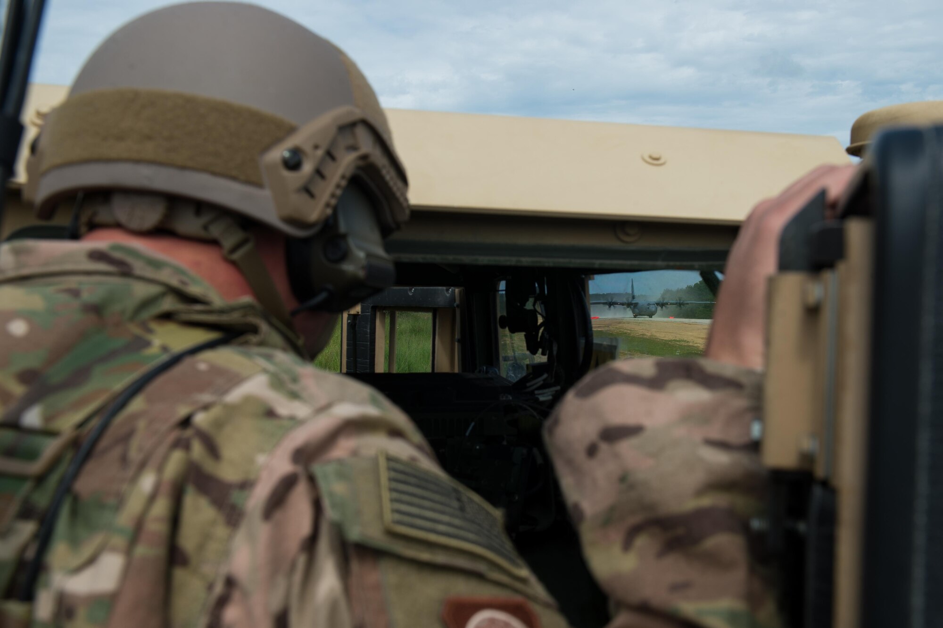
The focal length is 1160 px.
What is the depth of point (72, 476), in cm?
134.9
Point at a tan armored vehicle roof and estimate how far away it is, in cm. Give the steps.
Pixel: (573, 162)
Endpoints: (24, 122), (845, 162)
Apparent size = sqrt((845 - 24)^2 + (162 - 122)^2) = 822 px
Physical size ≈ 150.0 cm
Distance from the camera = focal length * physical size / apparent size = 1160 * 150.0 / 822 = 211.7 cm
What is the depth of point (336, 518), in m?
1.336
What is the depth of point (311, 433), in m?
1.388
